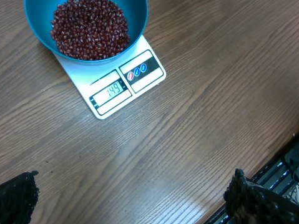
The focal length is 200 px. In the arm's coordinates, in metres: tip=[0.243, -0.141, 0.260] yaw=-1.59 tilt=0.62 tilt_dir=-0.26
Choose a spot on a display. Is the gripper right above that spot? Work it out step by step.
Display: pixel (115, 92)
Going straight down, the gripper lands at: (109, 153)
Error right in the image ≈ 0.008 m
Error up in the image ≈ 0.106 m
Image right, in the arm's axes = (cos(yaw), sin(yaw)) = (cos(-1.59), sin(-1.59)) = (-0.019, -1.000)
Image up, in the arm's axes = (-sin(yaw), cos(yaw)) = (1.000, -0.019)
Move = error right * image right + error up * image up = 0.008 * (-0.019, -1.000) + 0.106 * (1.000, -0.019) = (0.106, -0.010) m
Goal = tip + move = (0.243, -0.141) + (0.106, -0.010) = (0.349, -0.151) m
Distance to move = sqrt(0.106^2 + (-0.010)^2) = 0.106 m
Lined up (within 0.02 m)? 0.106 >= 0.02, so no
